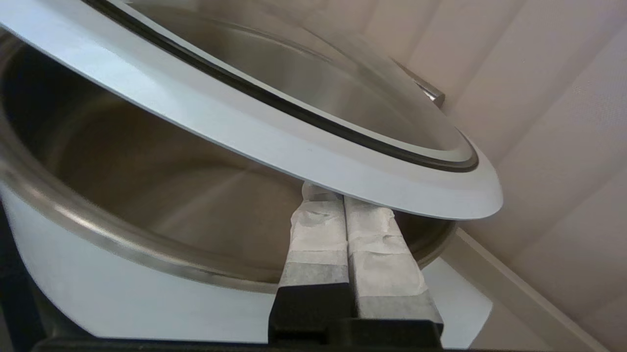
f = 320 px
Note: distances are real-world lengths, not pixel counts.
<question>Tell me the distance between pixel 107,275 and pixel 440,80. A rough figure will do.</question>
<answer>Around 14 in.</answer>
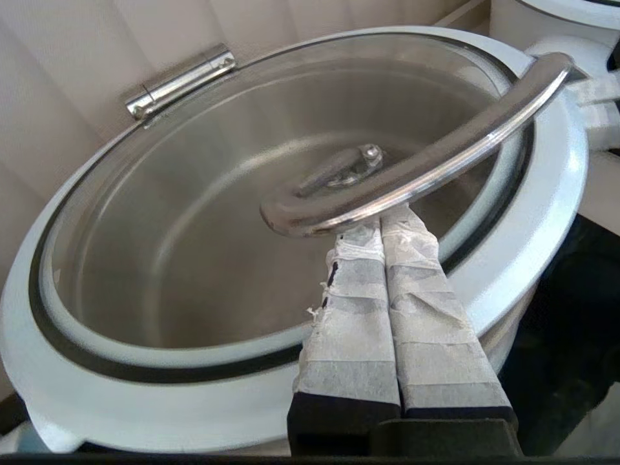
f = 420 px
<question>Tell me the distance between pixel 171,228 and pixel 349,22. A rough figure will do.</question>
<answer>Around 13 in.</answer>
